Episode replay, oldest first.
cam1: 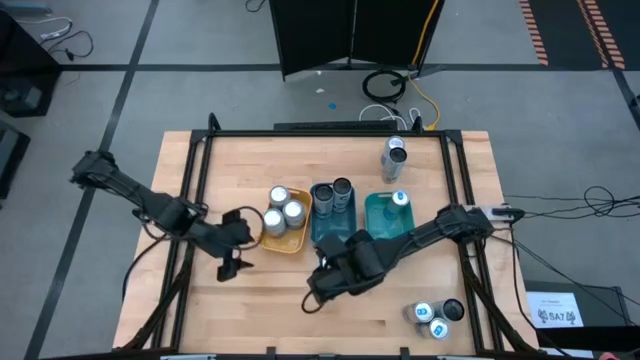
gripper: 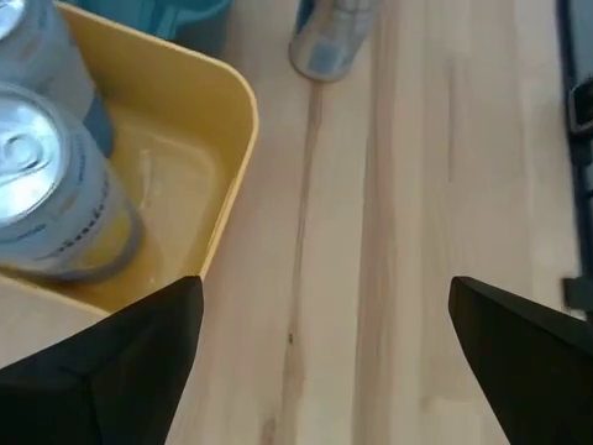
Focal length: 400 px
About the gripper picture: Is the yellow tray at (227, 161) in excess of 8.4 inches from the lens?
yes

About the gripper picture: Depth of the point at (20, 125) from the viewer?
roughly 5.6 inches

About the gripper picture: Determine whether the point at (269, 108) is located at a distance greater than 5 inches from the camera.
yes

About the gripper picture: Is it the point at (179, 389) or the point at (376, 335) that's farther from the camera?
the point at (376, 335)

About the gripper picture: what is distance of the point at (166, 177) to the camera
roughly 10.7 inches

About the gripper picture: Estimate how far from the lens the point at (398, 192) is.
roughly 11.9 inches

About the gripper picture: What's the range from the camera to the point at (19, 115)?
roughly 5.7 inches

